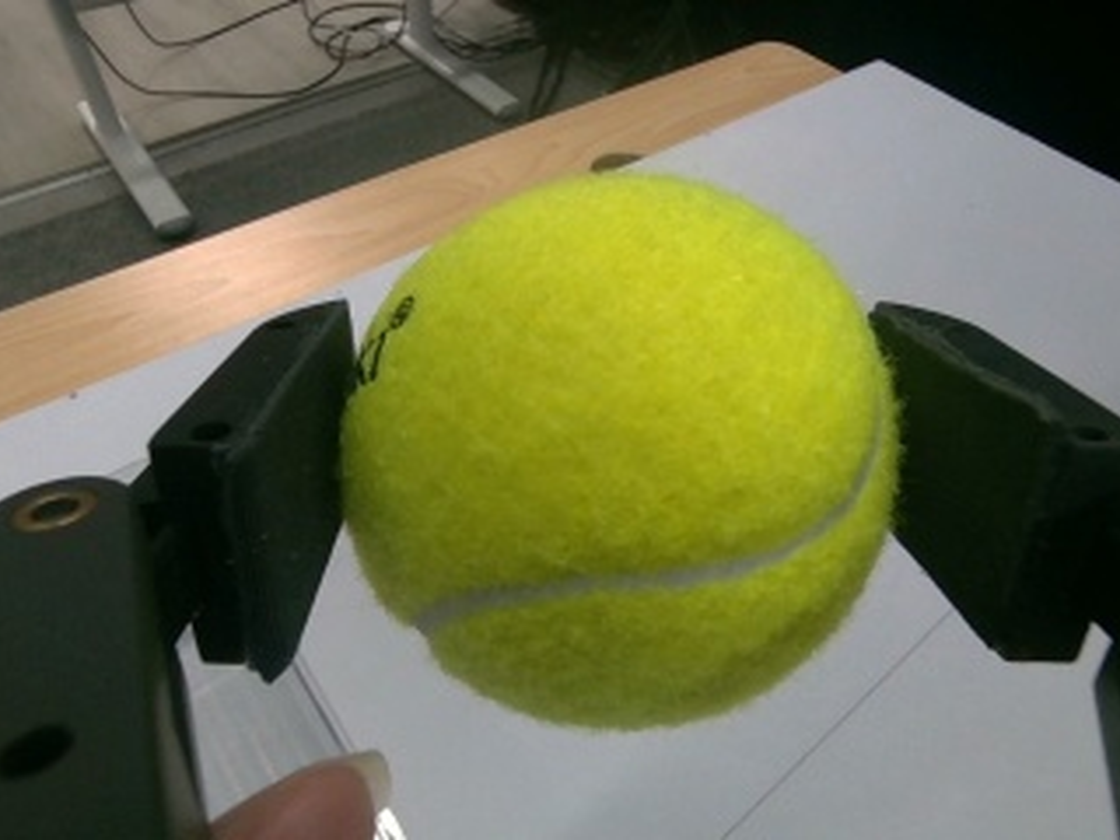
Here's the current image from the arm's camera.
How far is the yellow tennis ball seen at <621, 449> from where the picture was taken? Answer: I'd say 7.8 cm.
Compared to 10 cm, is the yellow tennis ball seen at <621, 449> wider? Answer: no
